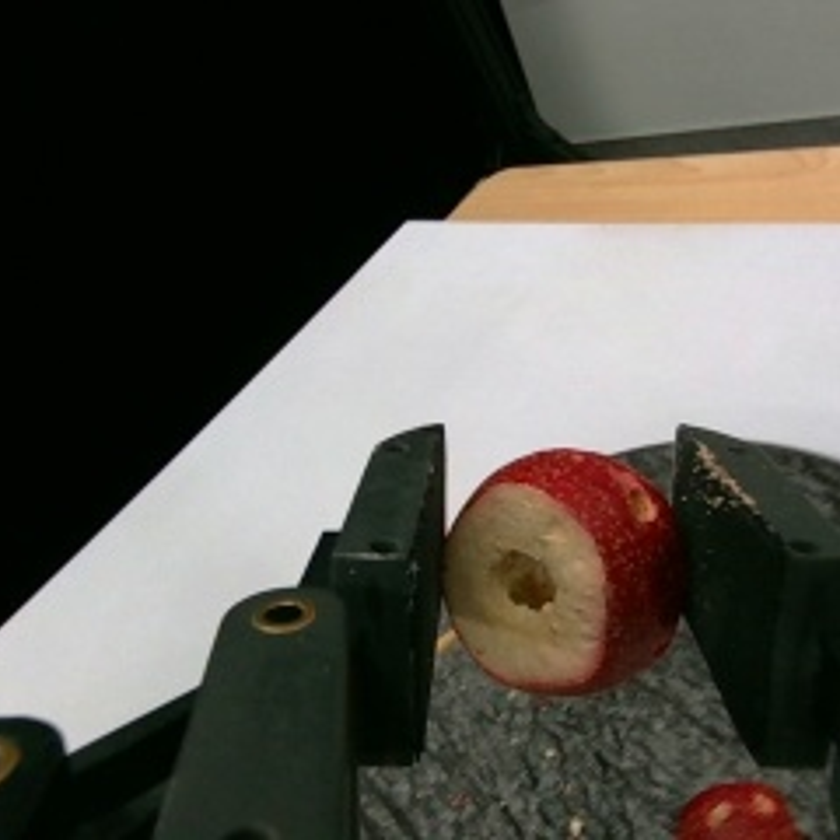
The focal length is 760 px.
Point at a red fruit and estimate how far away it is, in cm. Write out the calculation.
Location: (561, 575)
Edges: (563, 449), (563, 694)
Apparent span = 694 − 449 = 245 px
Physical span ≈ 2.9 cm
Distance = focal length × physical span ÷ apparent span = 760 × 2.9 ÷ 245 = 9.0 cm
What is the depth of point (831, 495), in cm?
23.7
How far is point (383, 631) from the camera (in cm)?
7.2
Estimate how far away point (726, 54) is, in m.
1.282
